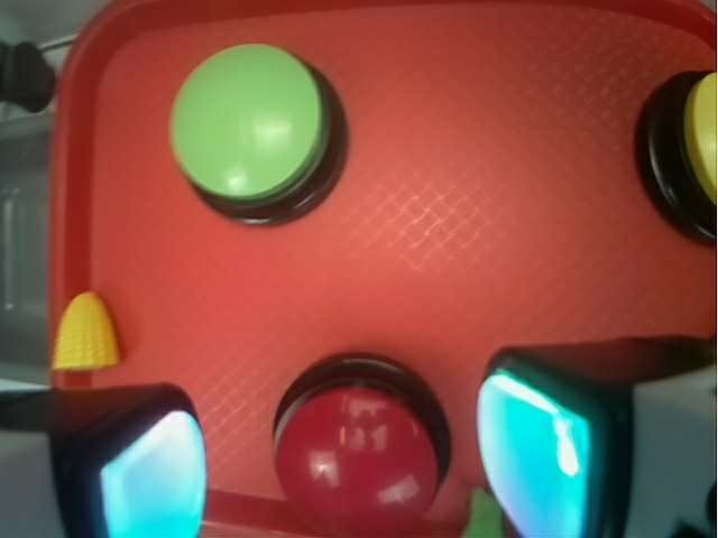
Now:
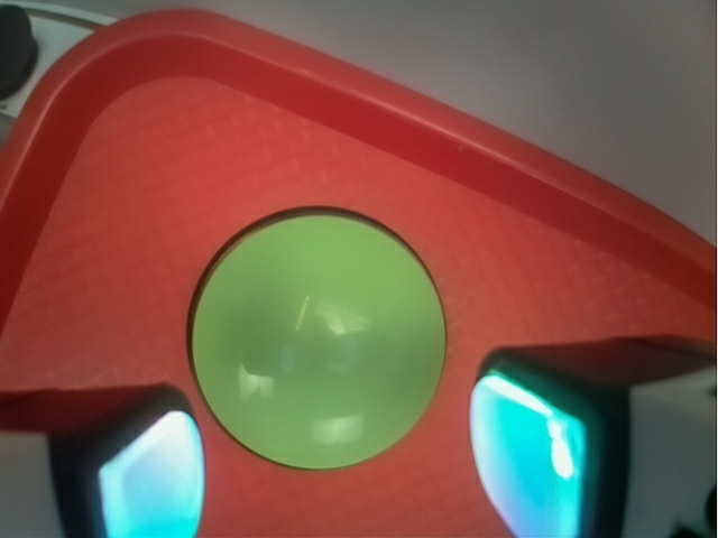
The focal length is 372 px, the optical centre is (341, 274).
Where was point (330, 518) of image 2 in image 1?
[320, 263]
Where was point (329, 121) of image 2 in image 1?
[228, 15]
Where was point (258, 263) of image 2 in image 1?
[194, 93]
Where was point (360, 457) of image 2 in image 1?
[288, 174]
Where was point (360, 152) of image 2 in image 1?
[255, 24]
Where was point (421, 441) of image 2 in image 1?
[363, 188]
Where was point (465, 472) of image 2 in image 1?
[404, 199]
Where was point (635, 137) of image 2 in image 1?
out of view
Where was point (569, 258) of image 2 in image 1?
[429, 21]
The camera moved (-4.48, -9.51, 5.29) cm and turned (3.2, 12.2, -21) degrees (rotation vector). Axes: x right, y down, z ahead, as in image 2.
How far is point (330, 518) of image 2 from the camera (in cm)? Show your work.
Match in image 1: (320, 263)
Lens distortion: too large to triangulate
Depth ≈ 13.1 cm
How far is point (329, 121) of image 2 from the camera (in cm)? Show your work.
Match in image 1: (228, 15)
Lens distortion: too large to triangulate
Depth ≈ 13.8 cm
